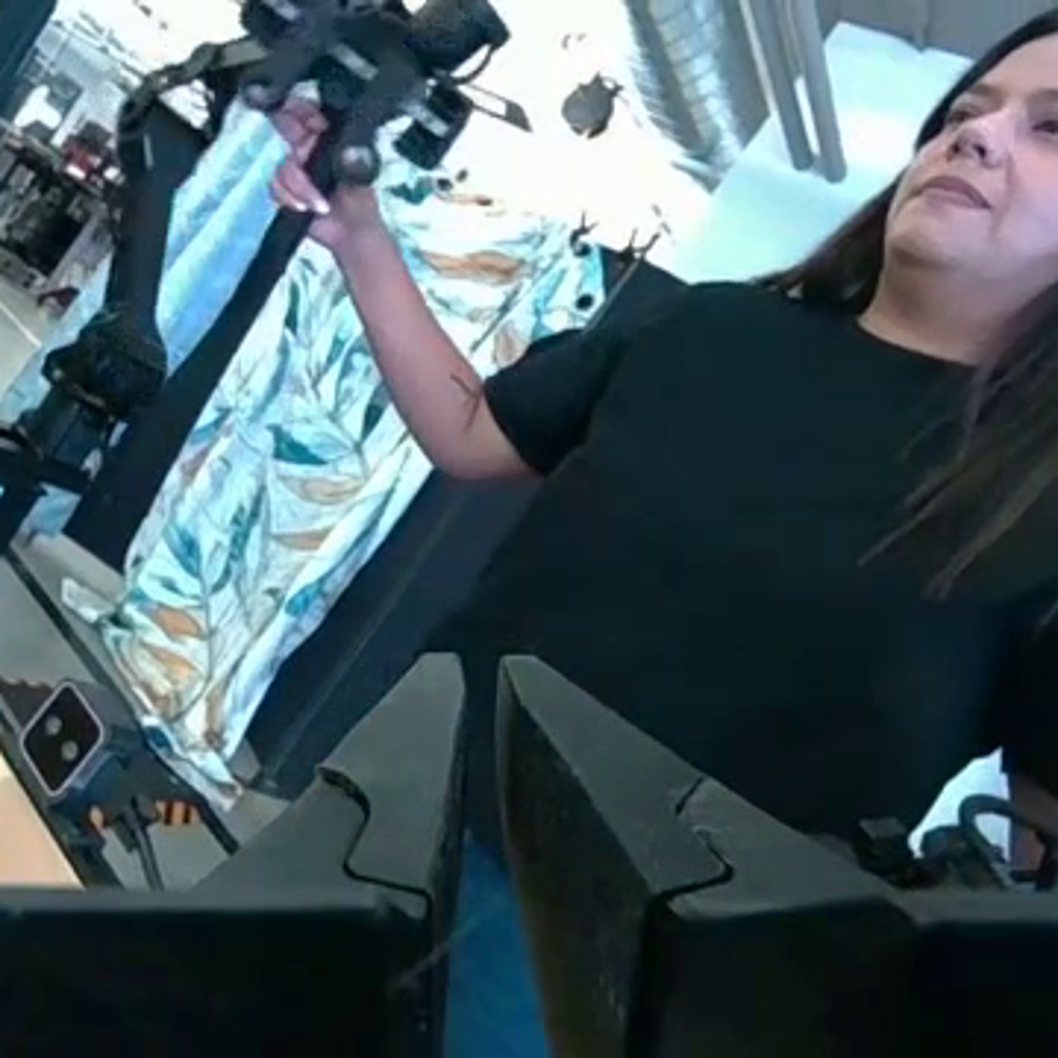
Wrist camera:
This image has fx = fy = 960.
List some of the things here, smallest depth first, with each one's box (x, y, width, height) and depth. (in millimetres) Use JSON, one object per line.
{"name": "leaf print curtain", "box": [100, 156, 505, 646], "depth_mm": 2747}
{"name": "silver duct pipe", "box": [623, 0, 147, 188], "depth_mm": 2938}

